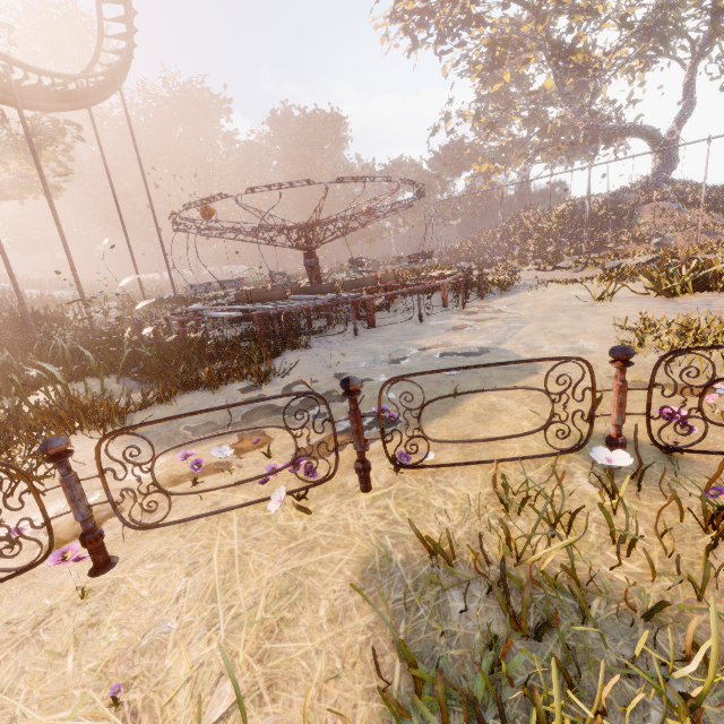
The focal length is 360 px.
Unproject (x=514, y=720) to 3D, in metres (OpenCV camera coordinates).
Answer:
(0.64, 1.51, 1.53)

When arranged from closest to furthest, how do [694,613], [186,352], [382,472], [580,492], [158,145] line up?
[694,613] → [580,492] → [382,472] → [186,352] → [158,145]

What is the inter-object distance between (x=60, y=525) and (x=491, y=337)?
23.3 feet

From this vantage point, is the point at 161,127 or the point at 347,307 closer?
the point at 347,307

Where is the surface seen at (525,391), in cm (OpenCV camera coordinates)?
(209, 38, 463)

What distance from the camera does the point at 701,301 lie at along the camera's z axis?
299 inches

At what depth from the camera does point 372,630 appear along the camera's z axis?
6.35ft

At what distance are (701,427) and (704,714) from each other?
2.61m

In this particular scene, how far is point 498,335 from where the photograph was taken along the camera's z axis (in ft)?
24.8

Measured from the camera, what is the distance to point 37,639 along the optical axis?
2.12 metres

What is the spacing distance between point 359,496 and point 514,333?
586cm

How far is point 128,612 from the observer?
223 centimetres

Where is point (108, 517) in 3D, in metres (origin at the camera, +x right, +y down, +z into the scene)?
(-2.28, 1.40, 3.25)

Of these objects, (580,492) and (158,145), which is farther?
(158,145)

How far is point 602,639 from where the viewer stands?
1.71 meters

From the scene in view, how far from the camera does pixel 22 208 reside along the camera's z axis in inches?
2223

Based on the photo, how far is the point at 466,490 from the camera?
2826mm

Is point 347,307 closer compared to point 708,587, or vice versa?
point 708,587

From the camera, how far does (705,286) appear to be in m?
8.45

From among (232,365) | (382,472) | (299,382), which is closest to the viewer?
(382,472)

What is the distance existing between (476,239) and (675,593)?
51.4 meters

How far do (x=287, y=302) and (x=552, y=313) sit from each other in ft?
24.3

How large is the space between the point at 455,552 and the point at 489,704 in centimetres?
77
